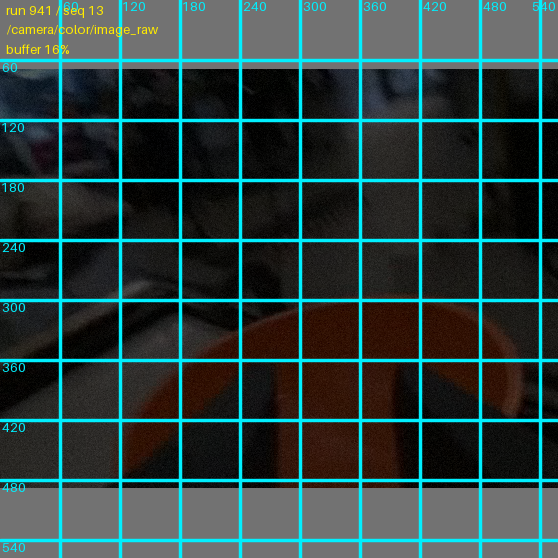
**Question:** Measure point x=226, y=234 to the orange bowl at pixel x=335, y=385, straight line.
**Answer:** around 312 centimetres

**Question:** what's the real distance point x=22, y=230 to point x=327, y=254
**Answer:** around 130 centimetres

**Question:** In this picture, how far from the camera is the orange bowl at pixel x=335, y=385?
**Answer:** around 43 centimetres

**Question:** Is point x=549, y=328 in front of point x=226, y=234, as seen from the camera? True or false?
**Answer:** true

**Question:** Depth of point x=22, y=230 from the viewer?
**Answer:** around 226 centimetres

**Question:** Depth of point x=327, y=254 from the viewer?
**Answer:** around 289 centimetres

